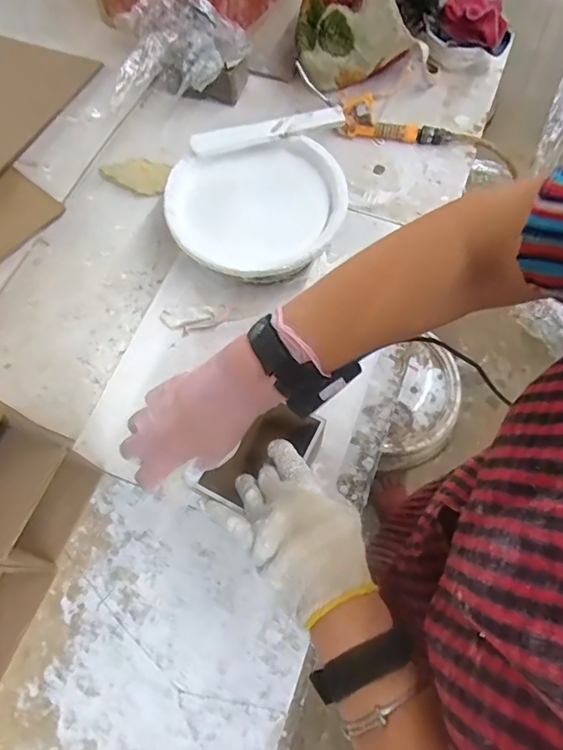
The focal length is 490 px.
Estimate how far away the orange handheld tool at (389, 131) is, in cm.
74.0
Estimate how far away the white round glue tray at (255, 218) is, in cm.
61.6
